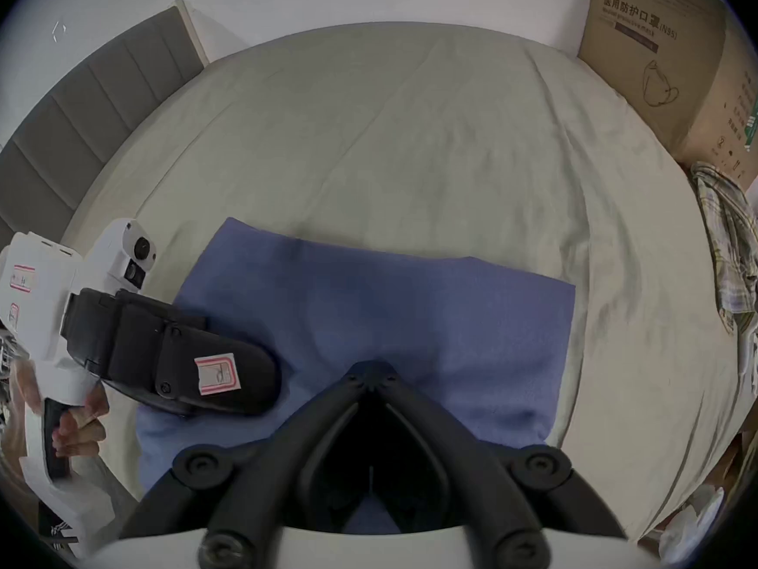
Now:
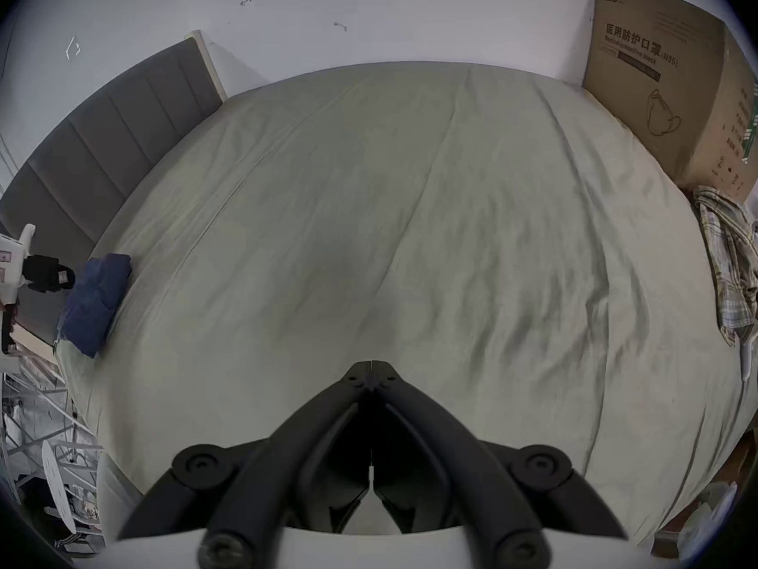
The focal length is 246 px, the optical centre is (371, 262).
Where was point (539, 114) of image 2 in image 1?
[521, 67]
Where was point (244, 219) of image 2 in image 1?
[195, 165]
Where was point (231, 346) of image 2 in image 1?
[161, 283]
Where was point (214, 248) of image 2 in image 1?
[165, 194]
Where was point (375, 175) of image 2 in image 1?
[324, 112]
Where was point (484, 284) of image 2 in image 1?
[425, 212]
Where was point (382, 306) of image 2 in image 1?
[303, 234]
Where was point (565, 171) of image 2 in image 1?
[542, 115]
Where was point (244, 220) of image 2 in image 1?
[195, 165]
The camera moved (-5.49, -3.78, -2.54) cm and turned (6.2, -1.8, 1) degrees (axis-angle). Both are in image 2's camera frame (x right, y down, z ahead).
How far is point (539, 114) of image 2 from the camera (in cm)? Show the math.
Match in image 1: (521, 67)
Lens distortion: too large to triangulate
Estimated depth ≈ 37.6 cm
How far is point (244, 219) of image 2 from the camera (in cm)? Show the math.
Match in image 1: (195, 165)
Lens distortion: too large to triangulate
Estimated depth ≈ 29.4 cm
